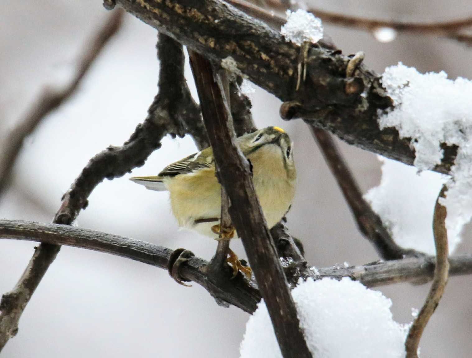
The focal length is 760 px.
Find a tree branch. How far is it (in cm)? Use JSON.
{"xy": [357, 200], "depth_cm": 42.2}
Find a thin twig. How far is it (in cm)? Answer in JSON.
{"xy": [225, 199], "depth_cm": 27.3}
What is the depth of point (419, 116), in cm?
26.7
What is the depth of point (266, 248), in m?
0.257
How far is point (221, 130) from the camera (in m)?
0.265
